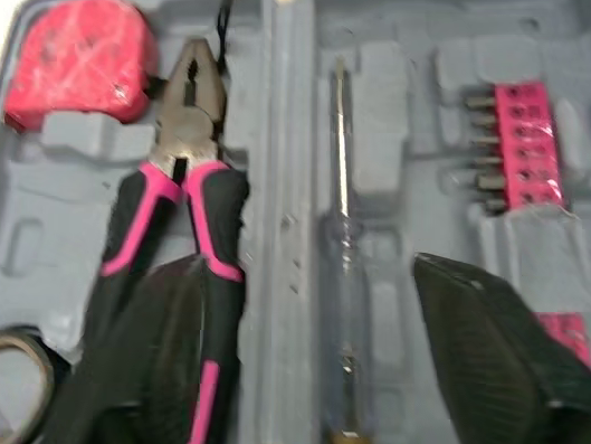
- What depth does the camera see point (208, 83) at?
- 16.7cm
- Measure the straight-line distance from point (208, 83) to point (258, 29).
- 3.2cm
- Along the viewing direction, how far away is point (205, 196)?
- 14.7cm
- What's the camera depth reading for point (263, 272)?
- 13.7cm
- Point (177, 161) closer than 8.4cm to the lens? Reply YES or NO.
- NO
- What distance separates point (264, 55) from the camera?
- 16.5cm
